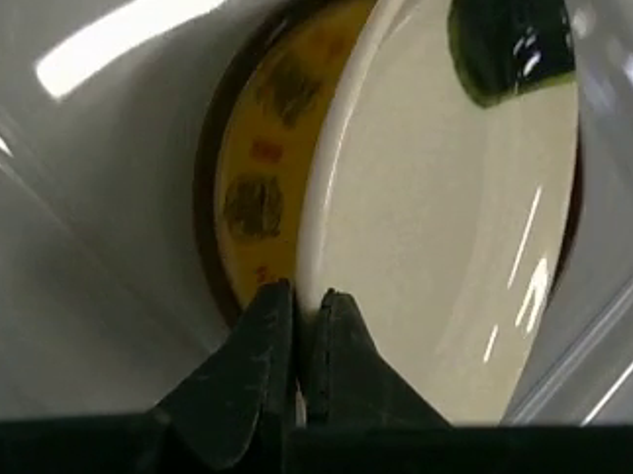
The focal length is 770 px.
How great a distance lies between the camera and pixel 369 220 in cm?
17.2

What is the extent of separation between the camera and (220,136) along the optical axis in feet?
0.80

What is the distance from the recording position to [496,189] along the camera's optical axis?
0.21 metres

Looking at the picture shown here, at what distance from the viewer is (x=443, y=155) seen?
0.19 m

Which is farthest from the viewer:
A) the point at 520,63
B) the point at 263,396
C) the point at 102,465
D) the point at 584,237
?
the point at 584,237

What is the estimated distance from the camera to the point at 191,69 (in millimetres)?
242

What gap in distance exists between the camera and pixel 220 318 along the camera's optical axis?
0.851 feet

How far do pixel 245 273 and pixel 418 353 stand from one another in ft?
0.20

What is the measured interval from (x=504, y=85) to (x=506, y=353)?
75 mm

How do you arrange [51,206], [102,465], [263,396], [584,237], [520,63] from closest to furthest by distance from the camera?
[102,465], [263,396], [520,63], [51,206], [584,237]

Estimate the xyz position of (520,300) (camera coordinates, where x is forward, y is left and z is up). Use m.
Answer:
(0.220, -0.059, -0.018)

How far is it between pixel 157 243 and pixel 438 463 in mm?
221

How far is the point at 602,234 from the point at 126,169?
20.1 centimetres

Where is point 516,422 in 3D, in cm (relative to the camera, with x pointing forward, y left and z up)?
(32.1, -8.4, -7.8)

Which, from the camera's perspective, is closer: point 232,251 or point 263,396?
point 263,396

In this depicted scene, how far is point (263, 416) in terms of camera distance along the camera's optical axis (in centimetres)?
8.5

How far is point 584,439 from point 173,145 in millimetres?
221

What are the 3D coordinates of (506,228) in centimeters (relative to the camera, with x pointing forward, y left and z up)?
(21.7, -5.4, 0.3)

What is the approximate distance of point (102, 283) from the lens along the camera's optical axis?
24.2cm

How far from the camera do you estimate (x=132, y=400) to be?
252 millimetres

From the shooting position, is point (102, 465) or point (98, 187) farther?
point (98, 187)

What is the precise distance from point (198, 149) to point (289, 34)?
0.05 metres

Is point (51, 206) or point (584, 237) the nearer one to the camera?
point (51, 206)
